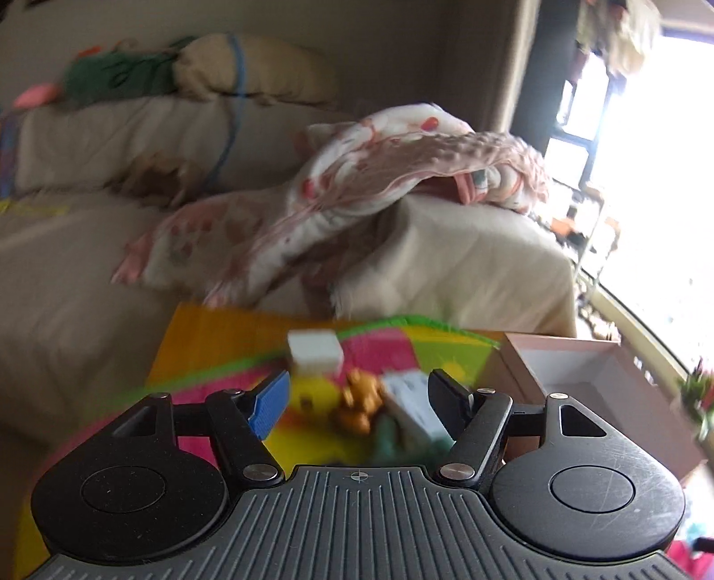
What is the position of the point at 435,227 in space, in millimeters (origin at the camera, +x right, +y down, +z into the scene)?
(80, -68, 330)

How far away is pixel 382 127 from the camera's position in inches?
15.28

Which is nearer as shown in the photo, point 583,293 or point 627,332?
point 627,332

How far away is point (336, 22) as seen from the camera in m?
0.770

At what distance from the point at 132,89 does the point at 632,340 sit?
2.656m

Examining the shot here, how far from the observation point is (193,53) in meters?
0.610

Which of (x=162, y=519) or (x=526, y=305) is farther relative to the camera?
(x=526, y=305)

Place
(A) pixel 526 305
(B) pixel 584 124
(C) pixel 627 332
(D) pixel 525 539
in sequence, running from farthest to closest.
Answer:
(B) pixel 584 124 > (C) pixel 627 332 > (A) pixel 526 305 > (D) pixel 525 539

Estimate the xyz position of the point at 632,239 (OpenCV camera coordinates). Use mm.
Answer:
(1969, -392, 1766)

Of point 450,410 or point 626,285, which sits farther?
point 626,285

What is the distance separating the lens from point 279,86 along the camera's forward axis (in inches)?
28.75

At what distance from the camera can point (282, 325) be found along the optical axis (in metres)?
0.333

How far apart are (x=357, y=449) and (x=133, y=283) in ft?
1.345

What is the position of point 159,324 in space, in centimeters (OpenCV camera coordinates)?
(-25.9, 3.9, 38.0)

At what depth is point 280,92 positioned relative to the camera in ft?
2.432

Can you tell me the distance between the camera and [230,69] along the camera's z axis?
2.167 ft

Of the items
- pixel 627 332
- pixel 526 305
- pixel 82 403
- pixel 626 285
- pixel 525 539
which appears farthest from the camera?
pixel 626 285

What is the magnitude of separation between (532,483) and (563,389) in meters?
0.340

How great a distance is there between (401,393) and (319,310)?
15.0 centimetres

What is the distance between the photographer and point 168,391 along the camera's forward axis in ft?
0.720

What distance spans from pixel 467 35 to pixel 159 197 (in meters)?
0.849

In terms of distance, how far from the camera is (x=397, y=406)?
9.22 inches

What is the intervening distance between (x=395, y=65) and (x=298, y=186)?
0.748 meters
